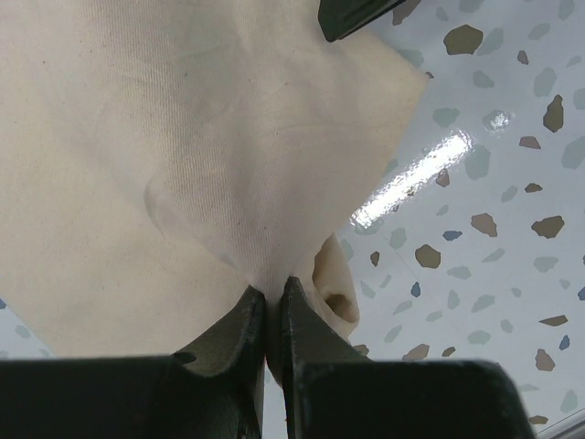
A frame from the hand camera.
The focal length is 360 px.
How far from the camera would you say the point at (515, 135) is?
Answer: Relative to the camera, the point at (515, 135) sits at a depth of 211 mm.
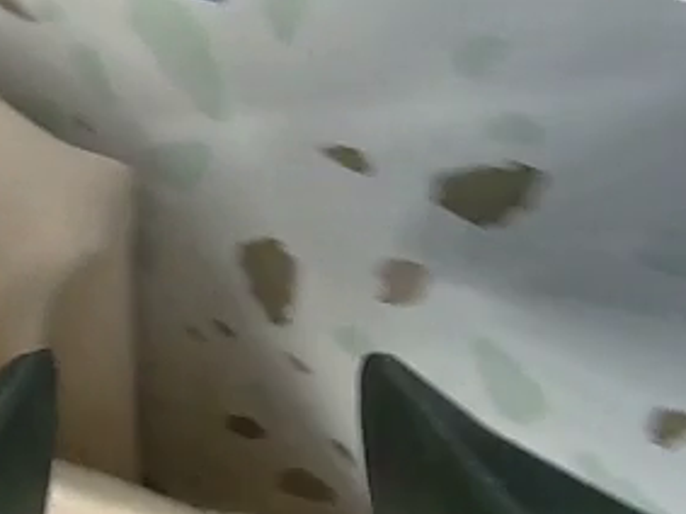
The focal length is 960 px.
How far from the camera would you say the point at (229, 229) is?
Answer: Relative to the camera, the point at (229, 229) sits at a depth of 186 mm.
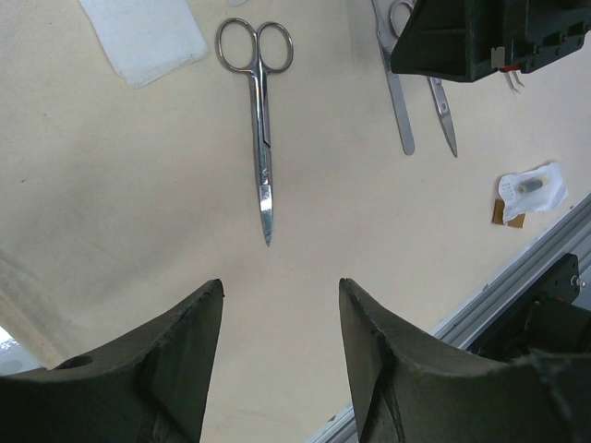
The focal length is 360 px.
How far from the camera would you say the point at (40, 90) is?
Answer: Relative to the camera, the point at (40, 90) sits at a depth of 168 mm.
